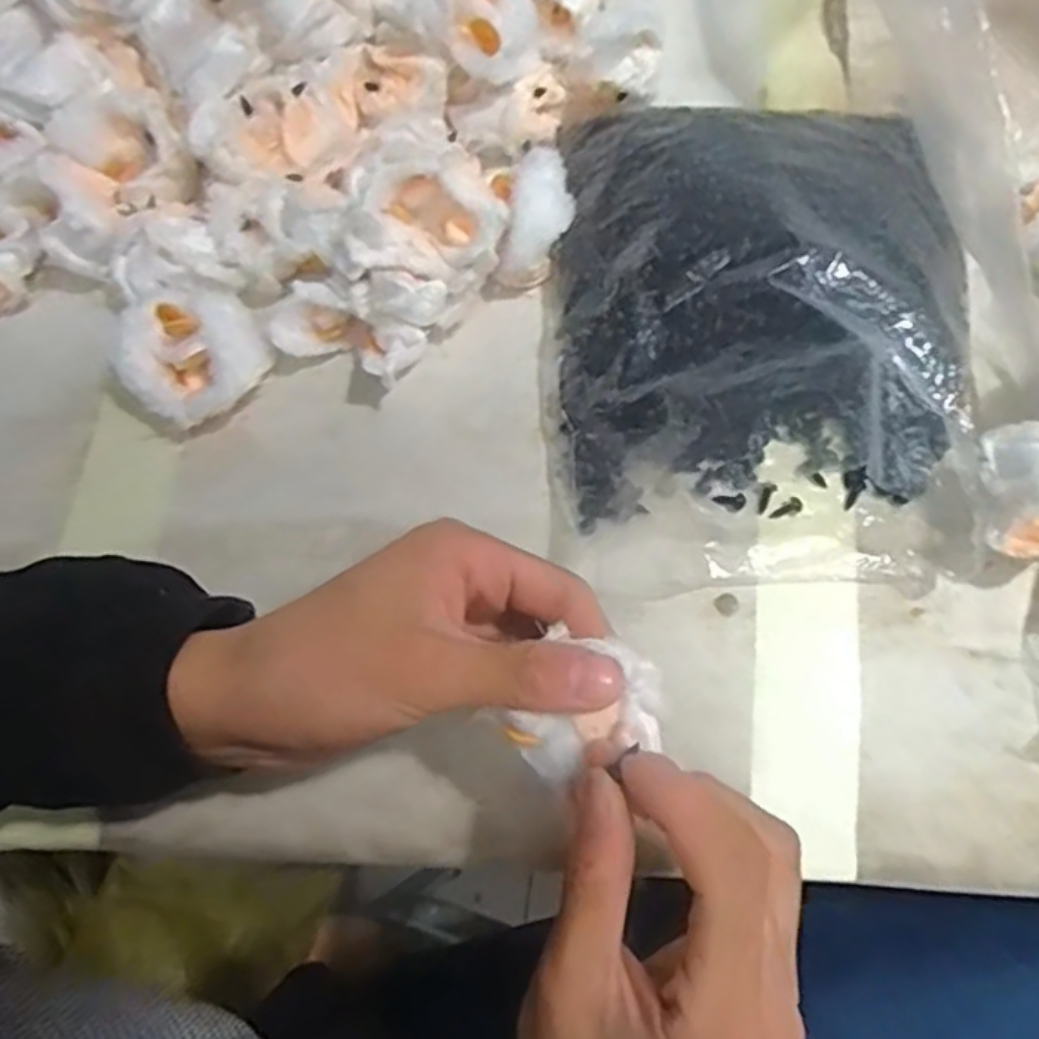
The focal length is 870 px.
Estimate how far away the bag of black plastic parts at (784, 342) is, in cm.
37.7
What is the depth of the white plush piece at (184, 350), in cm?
39.4
